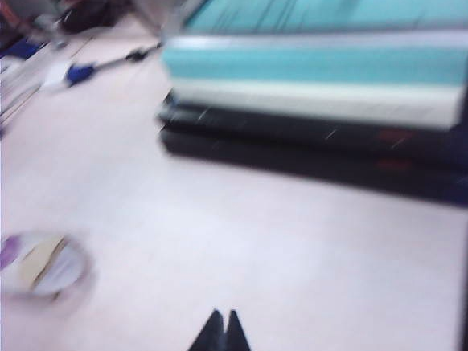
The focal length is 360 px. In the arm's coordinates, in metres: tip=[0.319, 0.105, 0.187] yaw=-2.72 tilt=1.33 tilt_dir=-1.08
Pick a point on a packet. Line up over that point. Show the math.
Packet: pixel (35, 266)
Spot straight below the gripper: below the picture
Error right in the picture ~ -0.218 m
Error up in the picture ~ 0.111 m
Picture right, in the arm's axes = (cos(yaw), sin(yaw)) = (cos(-2.72), sin(-2.72)) = (-0.912, -0.409)
Picture up, in the arm's axes = (-sin(yaw), cos(yaw)) = (0.409, -0.912)
Move = error right * picture right + error up * picture up = -0.218 * (-0.912, -0.409) + 0.111 * (0.409, -0.912) = (0.244, -0.012) m
New position = tip + move = (0.319, 0.105) + (0.244, -0.012) = (0.563, 0.093) m
Distance to move = sqrt(0.244**2 + (-0.012)**2) = 0.244 m
Lined up already (within 0.02 m)? 0.244 >= 0.02, so no
